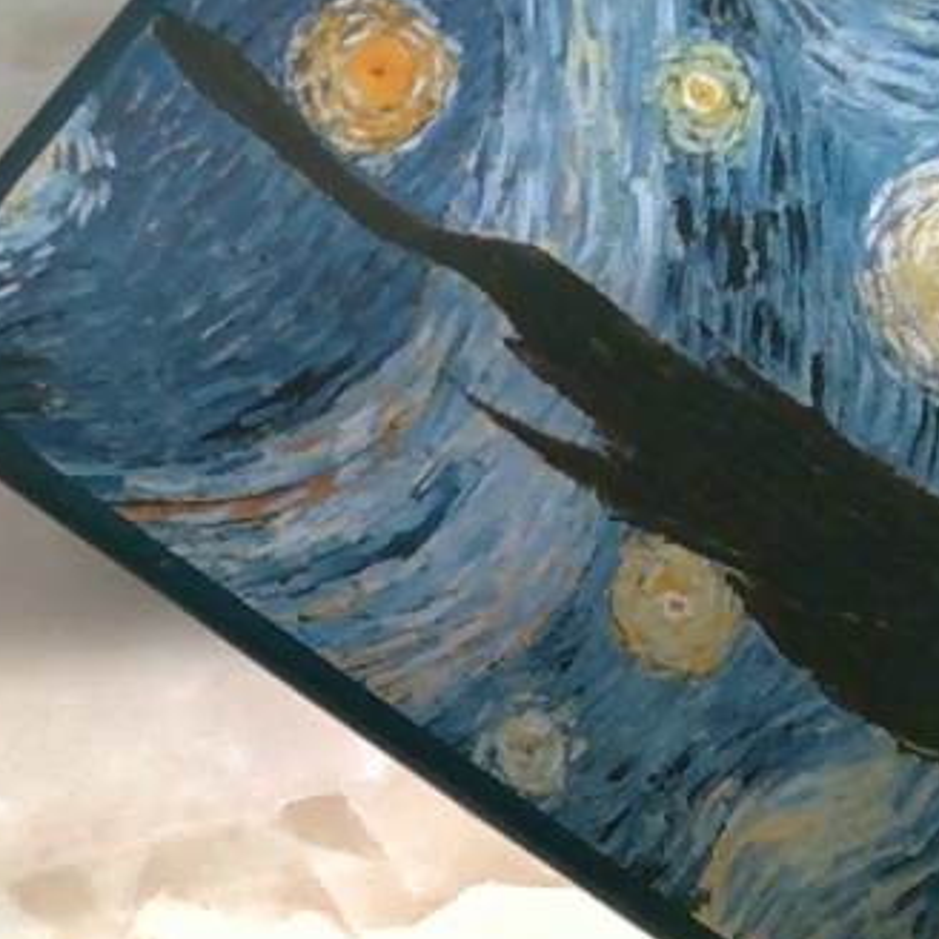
- How far above or below the gripper's pointing line does the painted case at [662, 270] sit in the in-hand camera?
- up 43 millimetres
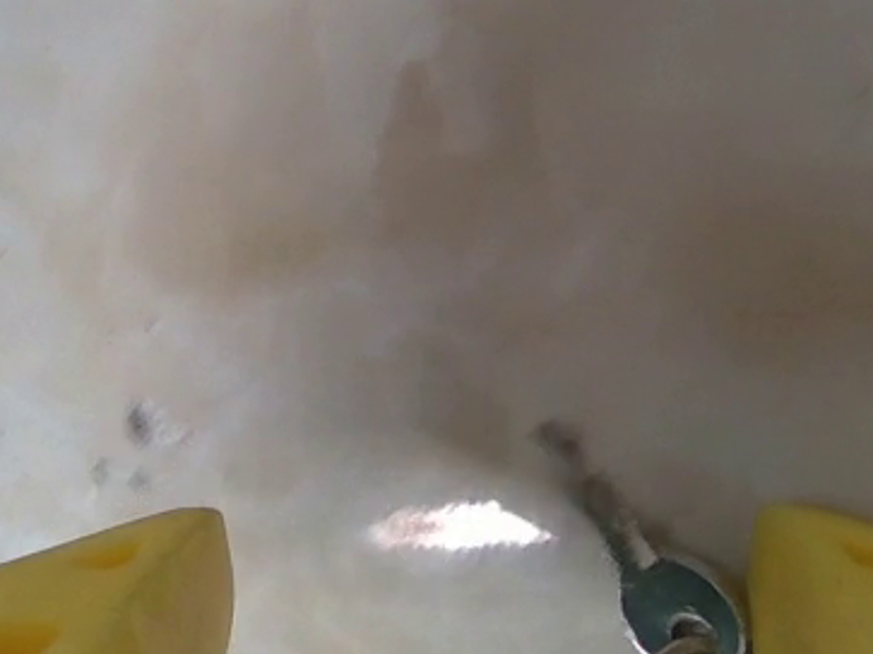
- How far above or below the gripper's pointing line does the key at [672, 597] sit in the in-hand camera?
- down 5 millimetres
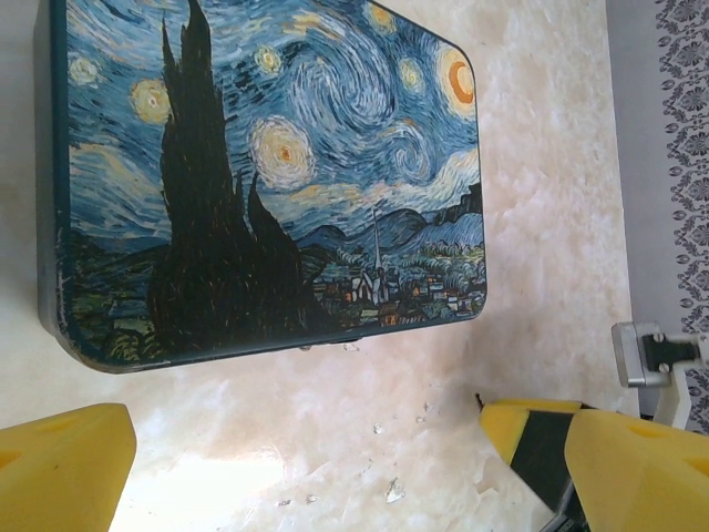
- How far above or below the gripper's pointing line does the Starry Night case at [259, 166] sit in the in-hand camera?
- up 42 millimetres
